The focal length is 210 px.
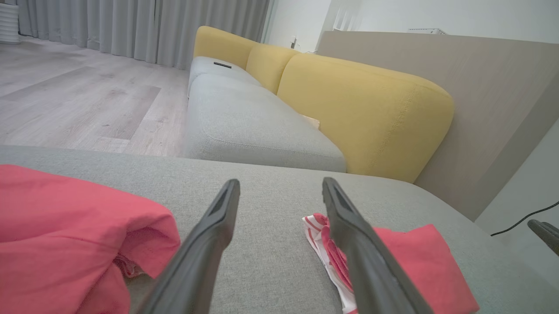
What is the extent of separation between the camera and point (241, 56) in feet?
8.505

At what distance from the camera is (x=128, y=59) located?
9.125 ft

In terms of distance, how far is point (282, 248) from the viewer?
0.260m

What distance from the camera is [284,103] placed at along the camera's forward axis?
4.066 ft

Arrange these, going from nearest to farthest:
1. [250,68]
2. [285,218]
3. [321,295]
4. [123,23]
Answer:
1. [321,295]
2. [285,218]
3. [250,68]
4. [123,23]

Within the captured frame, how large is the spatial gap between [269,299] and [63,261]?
0.533 ft

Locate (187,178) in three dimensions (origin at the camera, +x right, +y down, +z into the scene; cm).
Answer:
(-14.6, 1.9, 33.6)

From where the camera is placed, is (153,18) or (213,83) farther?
(153,18)

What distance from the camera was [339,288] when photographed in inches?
8.76

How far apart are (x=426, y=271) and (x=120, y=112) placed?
1673mm

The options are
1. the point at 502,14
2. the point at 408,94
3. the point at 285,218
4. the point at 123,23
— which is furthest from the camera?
the point at 123,23

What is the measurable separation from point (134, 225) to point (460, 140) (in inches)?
40.26

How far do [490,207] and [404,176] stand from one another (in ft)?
1.332

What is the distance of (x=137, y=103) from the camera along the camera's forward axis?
1540mm

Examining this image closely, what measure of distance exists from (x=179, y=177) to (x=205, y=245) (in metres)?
0.295

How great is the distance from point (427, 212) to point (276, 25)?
9.884ft

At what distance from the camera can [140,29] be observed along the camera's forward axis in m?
2.815

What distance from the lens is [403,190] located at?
1.899 ft

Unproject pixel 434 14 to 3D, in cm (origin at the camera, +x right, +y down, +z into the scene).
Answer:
(83.7, -82.4, 110.2)

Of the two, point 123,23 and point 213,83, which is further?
point 123,23

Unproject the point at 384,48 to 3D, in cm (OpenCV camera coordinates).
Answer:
(57.9, -65.3, 115.2)

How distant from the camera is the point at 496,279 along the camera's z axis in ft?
1.123

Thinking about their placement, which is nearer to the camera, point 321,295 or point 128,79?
point 321,295
